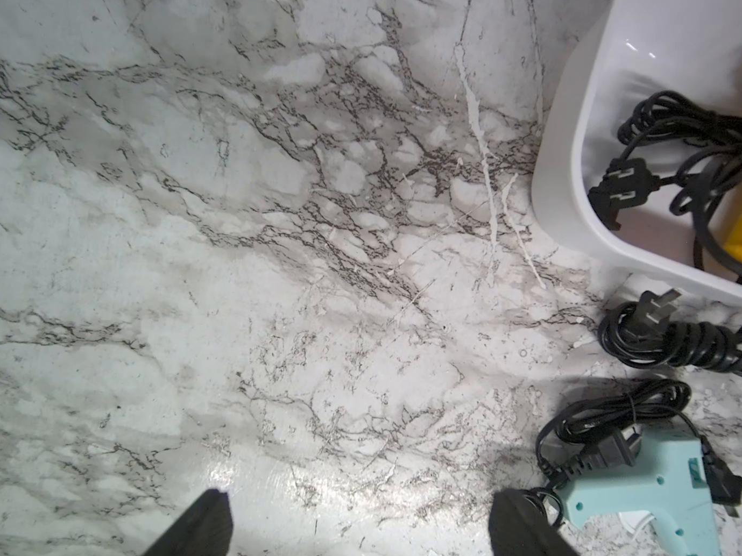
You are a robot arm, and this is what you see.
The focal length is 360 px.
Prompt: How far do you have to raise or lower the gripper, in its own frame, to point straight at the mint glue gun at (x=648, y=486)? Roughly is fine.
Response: Down: 0.12 m

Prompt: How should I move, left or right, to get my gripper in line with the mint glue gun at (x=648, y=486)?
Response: Right

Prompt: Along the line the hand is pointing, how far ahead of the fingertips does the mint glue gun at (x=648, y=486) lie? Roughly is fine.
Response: About 0.10 m

